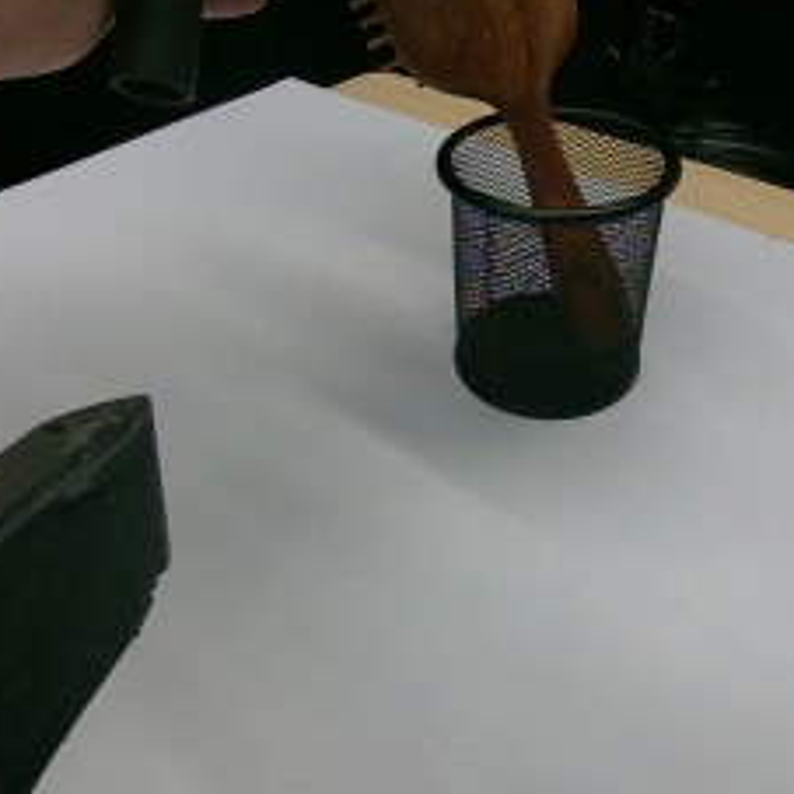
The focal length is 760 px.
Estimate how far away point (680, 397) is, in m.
0.324
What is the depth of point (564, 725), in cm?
22.1
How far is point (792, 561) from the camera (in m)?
0.260
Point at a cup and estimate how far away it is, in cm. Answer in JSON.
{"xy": [543, 376], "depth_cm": 30.4}
